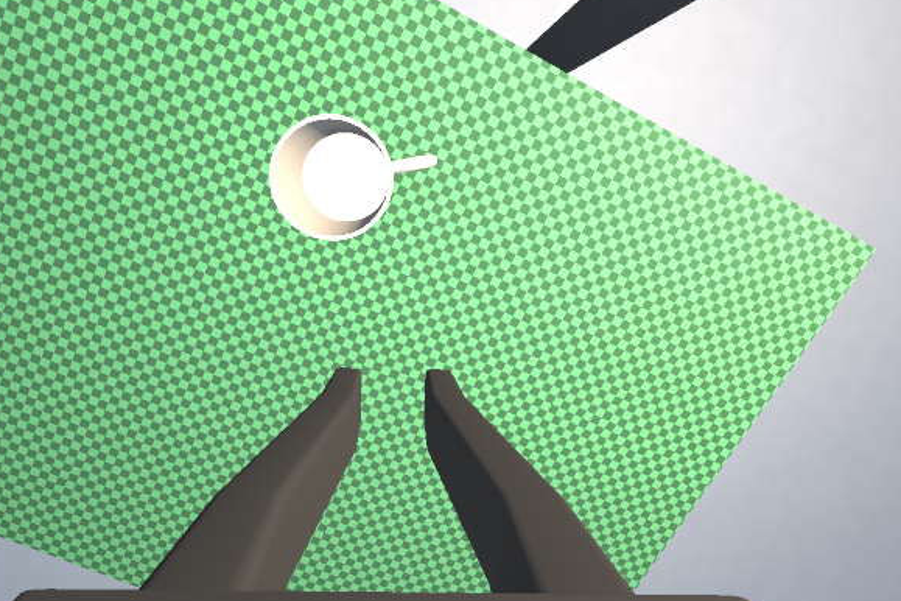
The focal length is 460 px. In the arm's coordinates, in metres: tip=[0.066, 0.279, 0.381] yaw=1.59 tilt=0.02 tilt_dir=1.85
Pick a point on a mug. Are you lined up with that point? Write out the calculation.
Mug: at (335, 176)
Going straight down, the gripper lands at: (390, 242)
Error right in the picture ≈ -0.052 m
Error up in the picture ≈ 0.060 m
Picture right, in the arm's axes = (cos(yaw), sin(yaw)) = (cos(1.59), sin(1.59)) = (-0.019, 1.000)
Picture up, in the arm's axes = (-sin(yaw), cos(yaw)) = (-1.000, -0.019)
Move = error right × picture right + error up × picture up = -0.052 × (-0.019, 1.000) + 0.060 × (-1.000, -0.019) = (-0.059, -0.053) m
Target = tip + move = (0.066, 0.279) + (-0.059, -0.053) = (0.007, 0.226) m
Length of the move = √((-0.059)² + (-0.053)²) = 0.079 m
Lined up (within 0.02 m)? 0.079 ≥ 0.02, so no
